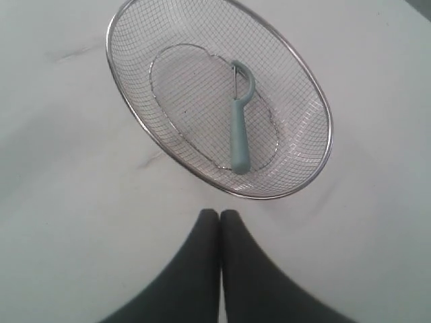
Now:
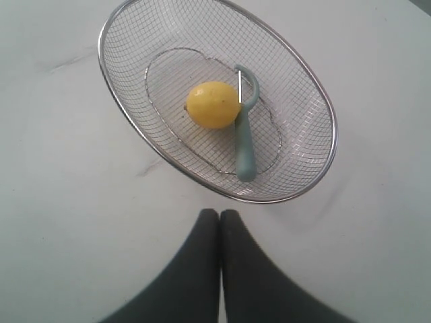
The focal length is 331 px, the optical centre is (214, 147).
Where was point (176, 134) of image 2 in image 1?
[178, 129]
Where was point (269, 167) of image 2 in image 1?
[265, 164]
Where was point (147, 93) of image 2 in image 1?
[151, 87]
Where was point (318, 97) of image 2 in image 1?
[316, 99]
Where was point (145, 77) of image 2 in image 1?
[149, 71]
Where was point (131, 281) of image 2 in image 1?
[129, 267]
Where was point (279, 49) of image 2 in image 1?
[281, 50]
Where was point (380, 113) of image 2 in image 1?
[376, 116]
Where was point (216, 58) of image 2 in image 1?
[220, 55]
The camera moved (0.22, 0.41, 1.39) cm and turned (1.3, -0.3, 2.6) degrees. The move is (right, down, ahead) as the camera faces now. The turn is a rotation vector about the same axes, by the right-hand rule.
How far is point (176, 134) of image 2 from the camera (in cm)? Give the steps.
In image 1: (178, 129)
Lens distortion: small
Corrected for the turn = (178, 129) rotated by (-1.3, 0.3, -2.6) degrees = (179, 138)
Parallax in y = 138 - 134 = 4 px, too small to triangulate
Estimated depth ≈ 41.5 cm
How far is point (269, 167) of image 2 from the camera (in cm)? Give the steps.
In image 1: (265, 164)
Lens distortion: small
Corrected for the turn = (265, 164) rotated by (-1.3, 0.3, -2.6) degrees = (268, 169)
Parallax in y = 169 - 167 = 2 px, too small to triangulate
Estimated depth ≈ 41.4 cm
